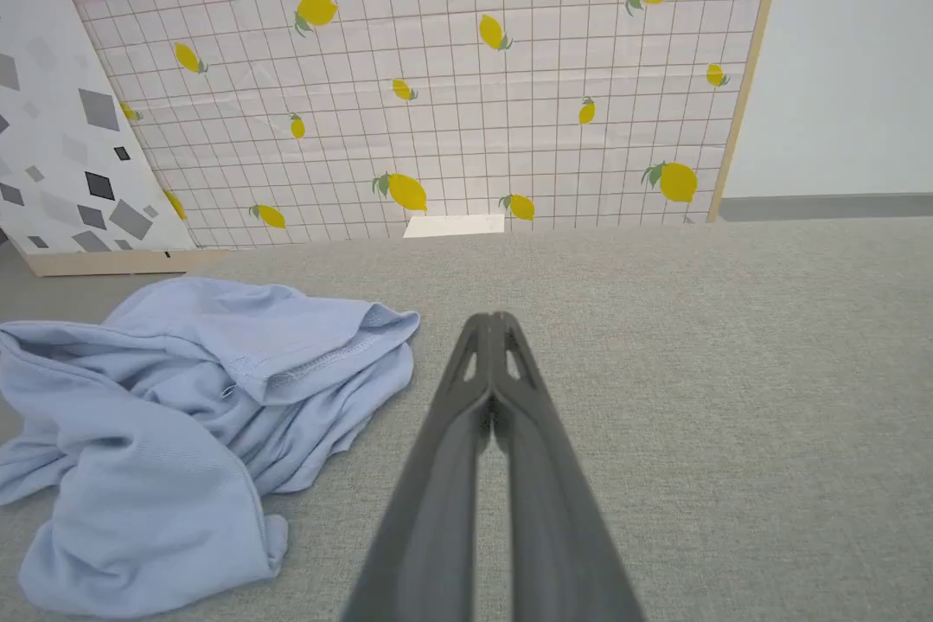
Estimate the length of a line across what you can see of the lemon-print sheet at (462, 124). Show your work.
Actual span ≈ 119.8 cm
Endpoints: (132, 124), (731, 124)
Apparent span = 731 − 132 = 599 px
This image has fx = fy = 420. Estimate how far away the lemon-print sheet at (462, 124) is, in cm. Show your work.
Depth = focal length × actual span / apparent span = 420 × 119.8 / 599 = 84.0 cm
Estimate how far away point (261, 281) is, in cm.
39.7
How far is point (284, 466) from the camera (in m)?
0.214
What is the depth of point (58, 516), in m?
0.171
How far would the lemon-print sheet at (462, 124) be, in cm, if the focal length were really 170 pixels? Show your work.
Depth = focal length × actual span / apparent span = 170 × 119.8 / 599 = 34.0 cm
